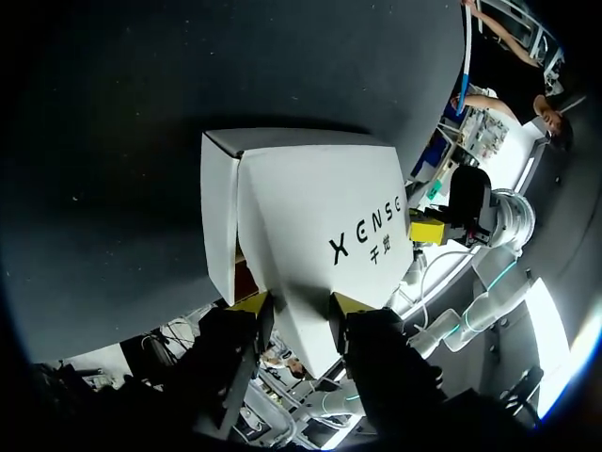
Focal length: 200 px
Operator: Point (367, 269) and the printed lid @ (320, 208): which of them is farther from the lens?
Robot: Point (367, 269) sits farther back.
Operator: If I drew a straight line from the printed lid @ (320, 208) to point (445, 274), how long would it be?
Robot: They're about 518.5 centimeters apart.
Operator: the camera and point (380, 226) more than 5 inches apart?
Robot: Yep.
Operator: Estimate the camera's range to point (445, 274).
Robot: 377.8 centimeters, roughly.
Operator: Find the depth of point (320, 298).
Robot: Roughly 11.7 centimeters.
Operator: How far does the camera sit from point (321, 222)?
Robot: 11.6 centimeters from the camera.
